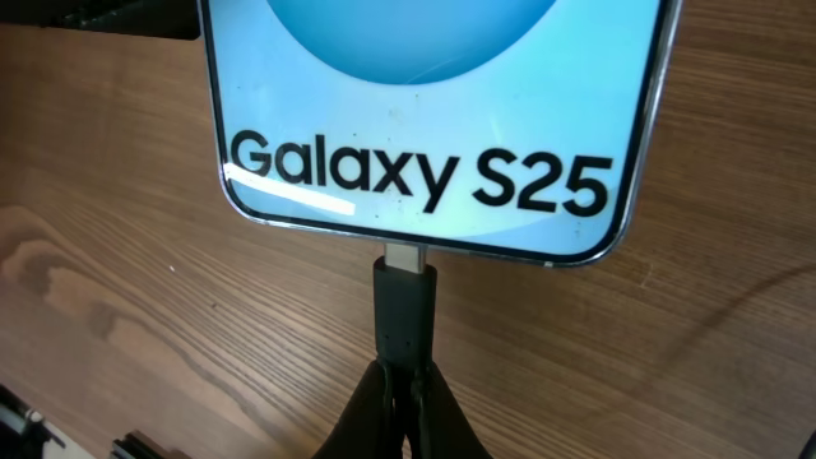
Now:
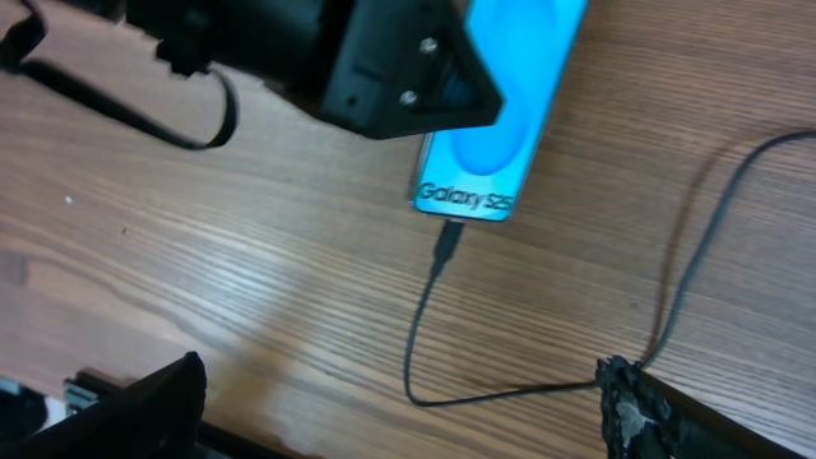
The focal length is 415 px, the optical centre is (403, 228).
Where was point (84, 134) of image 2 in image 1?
[204, 215]
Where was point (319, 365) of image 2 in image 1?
out of view
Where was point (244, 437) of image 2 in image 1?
out of view
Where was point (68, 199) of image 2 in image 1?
[171, 268]
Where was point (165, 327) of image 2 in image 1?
[227, 405]
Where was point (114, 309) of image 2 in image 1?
[182, 377]
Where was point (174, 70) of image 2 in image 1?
moved
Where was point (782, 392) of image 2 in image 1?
out of view
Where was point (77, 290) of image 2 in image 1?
[152, 352]
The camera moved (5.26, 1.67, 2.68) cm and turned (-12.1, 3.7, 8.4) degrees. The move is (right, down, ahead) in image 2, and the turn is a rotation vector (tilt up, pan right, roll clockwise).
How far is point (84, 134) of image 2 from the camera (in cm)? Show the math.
In image 1: (204, 215)
Lens distortion: small
With the camera's turn undone = (204, 215) rotated by (12.1, -3.7, -8.4) degrees = (159, 157)
Disparity in x = 159 - 84 = 75 px
Pixels from centre = 159 - 403 = -244 px
Depth = (focal length * move right - pixels from centre * move ahead) / disparity = (415 * 5.26 - (-244) * 2.68) / 75 = (2182.9 - (-653.92)) / 75 = 2836.82 / 75 = 37.8 cm
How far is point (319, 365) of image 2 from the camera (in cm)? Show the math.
In image 1: out of view, so can't triangulate
Depth by eye ~ 36.3 cm
